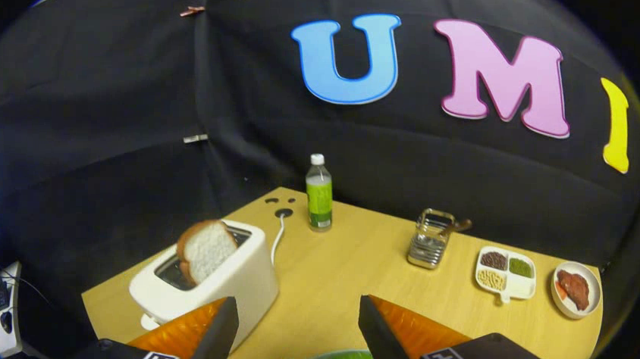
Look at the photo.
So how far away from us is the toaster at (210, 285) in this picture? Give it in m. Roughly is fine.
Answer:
It's roughly 0.23 m from the lens.
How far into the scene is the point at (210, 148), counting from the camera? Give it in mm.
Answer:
About 929 mm from the camera.
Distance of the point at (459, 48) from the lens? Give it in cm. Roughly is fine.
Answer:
Approximately 44 cm.
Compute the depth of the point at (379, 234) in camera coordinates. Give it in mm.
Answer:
I'd estimate 574 mm.
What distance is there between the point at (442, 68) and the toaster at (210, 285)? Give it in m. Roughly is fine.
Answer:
About 0.66 m.
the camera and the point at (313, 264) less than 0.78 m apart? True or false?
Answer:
true
